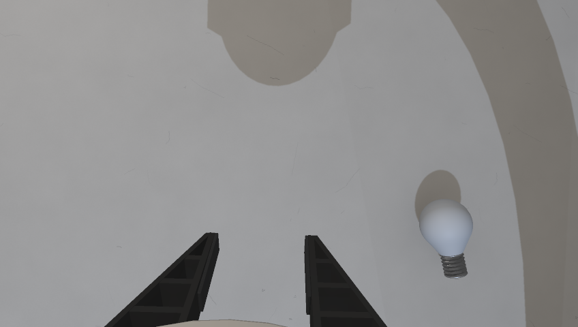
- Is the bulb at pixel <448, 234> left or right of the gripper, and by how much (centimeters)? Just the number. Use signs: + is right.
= 12.1
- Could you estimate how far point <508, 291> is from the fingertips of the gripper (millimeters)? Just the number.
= 258
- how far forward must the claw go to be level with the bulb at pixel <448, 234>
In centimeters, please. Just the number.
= 9.8
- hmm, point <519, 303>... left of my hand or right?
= right
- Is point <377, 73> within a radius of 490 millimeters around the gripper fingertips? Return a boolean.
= True
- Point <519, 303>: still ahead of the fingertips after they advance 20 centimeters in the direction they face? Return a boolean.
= False
